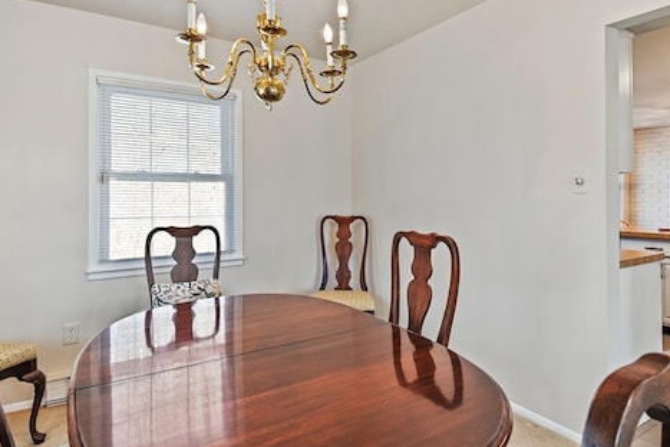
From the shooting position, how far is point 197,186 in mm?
3352

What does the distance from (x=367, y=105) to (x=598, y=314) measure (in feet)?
7.96

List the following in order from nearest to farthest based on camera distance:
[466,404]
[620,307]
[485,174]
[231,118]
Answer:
[466,404] < [620,307] < [485,174] < [231,118]

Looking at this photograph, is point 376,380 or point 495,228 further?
point 495,228

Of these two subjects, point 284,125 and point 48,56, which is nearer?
point 48,56

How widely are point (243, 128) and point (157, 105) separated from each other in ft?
2.03

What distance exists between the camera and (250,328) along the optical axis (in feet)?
5.87

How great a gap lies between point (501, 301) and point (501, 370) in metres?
0.43

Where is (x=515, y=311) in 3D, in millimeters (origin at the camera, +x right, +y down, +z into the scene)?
(1068, 519, 2580)

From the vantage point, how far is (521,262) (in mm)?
2535

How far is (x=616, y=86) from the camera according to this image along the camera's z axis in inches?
83.0

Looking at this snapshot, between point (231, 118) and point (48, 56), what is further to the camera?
point (231, 118)

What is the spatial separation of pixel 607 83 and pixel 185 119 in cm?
268

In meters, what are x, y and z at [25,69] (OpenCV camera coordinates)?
(-1.85, -0.93, 2.78)

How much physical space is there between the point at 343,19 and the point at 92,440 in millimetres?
1479

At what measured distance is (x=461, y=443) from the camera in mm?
936

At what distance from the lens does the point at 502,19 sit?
2.58 meters

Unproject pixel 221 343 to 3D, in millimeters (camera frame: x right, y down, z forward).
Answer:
(-403, 429, 1626)

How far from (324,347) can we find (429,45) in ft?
7.95

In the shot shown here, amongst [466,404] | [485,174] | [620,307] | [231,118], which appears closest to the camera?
[466,404]

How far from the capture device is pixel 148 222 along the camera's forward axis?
3182mm

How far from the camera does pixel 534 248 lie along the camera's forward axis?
96.8 inches

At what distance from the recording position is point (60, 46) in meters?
2.86
